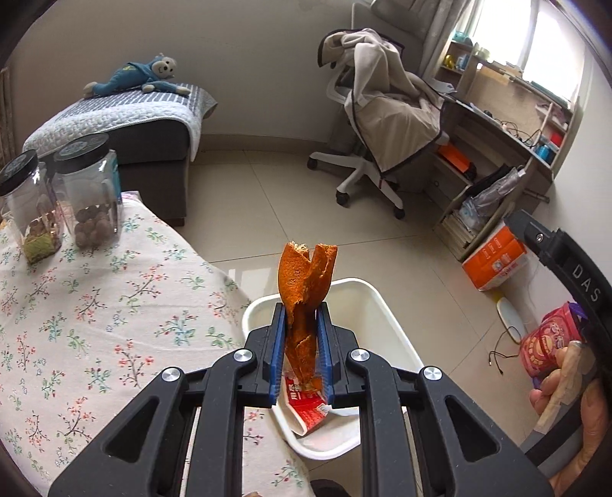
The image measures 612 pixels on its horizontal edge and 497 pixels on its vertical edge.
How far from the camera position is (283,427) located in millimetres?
196

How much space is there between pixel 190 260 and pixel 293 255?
254 millimetres

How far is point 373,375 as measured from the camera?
0.217 feet

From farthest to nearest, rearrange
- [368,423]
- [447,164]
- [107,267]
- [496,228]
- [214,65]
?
1. [447,164]
2. [496,228]
3. [214,65]
4. [107,267]
5. [368,423]

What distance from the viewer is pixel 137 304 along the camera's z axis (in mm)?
242

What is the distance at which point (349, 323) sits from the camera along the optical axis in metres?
0.41

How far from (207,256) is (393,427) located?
67.4 cm

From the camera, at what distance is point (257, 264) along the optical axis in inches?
27.01

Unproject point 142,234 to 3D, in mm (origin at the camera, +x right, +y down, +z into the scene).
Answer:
(-257, -31, 320)

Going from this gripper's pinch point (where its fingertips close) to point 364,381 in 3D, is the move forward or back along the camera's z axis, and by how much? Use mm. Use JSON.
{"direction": "back", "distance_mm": 62}

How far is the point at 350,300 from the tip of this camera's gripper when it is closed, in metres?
0.27

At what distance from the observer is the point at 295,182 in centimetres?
106.2

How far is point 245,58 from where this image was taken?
31.42 inches

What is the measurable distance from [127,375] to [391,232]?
104.4cm

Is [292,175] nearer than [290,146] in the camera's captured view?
Yes

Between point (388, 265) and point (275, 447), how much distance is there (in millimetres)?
771

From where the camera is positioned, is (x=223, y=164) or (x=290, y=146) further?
(x=290, y=146)

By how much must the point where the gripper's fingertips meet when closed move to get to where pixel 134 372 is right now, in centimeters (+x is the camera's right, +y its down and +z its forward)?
(-18.5, 9.7, 5.7)

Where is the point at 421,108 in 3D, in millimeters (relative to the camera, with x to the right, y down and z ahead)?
(502, -608, 760)

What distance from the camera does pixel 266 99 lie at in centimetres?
101.2

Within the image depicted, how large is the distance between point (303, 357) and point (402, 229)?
1.08 m

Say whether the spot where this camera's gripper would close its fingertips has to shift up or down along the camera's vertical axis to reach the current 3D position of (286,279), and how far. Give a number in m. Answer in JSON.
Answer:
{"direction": "up", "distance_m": 0.022}

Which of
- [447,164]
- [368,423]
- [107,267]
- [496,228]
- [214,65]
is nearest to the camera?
[368,423]

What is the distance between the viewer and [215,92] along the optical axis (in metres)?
0.88

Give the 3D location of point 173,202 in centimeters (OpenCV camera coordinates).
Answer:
(-37.2, -14.6, 60.1)

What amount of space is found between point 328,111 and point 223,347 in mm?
1350

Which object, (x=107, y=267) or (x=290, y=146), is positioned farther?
(x=290, y=146)
